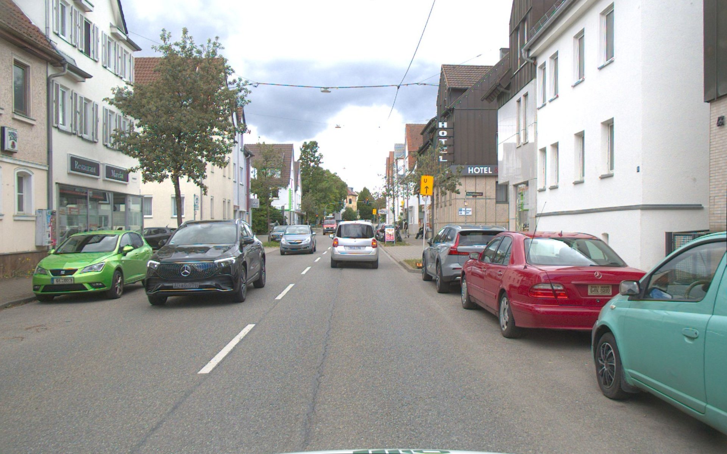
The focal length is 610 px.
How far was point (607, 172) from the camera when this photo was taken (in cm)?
1605

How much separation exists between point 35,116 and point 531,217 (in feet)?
54.2

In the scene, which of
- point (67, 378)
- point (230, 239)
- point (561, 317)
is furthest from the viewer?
point (230, 239)

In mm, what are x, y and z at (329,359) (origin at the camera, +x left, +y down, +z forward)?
(437, 1444, 6788)

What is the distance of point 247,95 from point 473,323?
1557 cm

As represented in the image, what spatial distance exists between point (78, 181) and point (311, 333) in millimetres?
15379

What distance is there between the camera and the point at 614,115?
50.4ft

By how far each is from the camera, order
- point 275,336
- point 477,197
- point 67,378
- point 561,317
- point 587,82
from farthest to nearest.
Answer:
point 477,197 → point 587,82 → point 275,336 → point 561,317 → point 67,378

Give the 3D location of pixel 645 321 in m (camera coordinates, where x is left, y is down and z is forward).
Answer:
(-2.22, 0.75, 4.93)

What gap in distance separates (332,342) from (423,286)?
7695 millimetres

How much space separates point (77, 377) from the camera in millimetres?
6261

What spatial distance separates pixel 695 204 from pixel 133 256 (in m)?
12.9

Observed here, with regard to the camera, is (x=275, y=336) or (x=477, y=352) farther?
(x=275, y=336)

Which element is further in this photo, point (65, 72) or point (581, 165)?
point (65, 72)

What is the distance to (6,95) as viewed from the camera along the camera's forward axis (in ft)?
54.1

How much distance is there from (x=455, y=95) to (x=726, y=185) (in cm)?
3167

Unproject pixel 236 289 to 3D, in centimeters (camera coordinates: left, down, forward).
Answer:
(261, 124, 1201)

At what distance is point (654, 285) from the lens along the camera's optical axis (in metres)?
4.97

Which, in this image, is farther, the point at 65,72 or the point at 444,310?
the point at 65,72

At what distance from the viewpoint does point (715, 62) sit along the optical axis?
10.9m

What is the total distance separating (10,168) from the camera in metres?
16.6

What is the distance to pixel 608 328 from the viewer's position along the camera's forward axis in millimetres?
5692

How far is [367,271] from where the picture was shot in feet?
66.2
